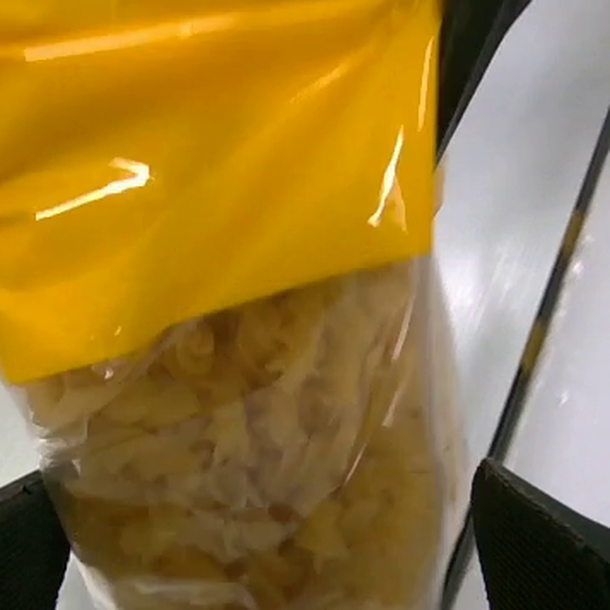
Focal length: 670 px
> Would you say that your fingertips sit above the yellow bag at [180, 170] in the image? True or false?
false
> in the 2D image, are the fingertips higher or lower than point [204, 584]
higher
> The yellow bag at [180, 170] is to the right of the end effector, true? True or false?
false
